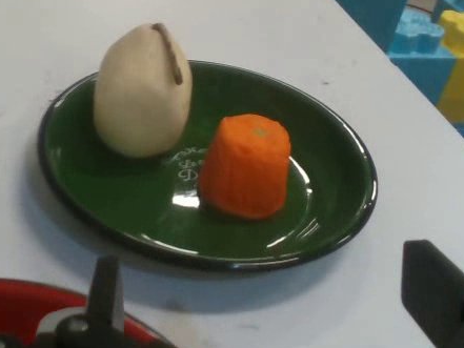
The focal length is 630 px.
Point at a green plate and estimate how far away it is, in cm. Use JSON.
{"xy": [329, 171], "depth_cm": 44.5}
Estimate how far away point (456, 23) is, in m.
1.257
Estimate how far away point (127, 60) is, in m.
0.409
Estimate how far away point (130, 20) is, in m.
0.633
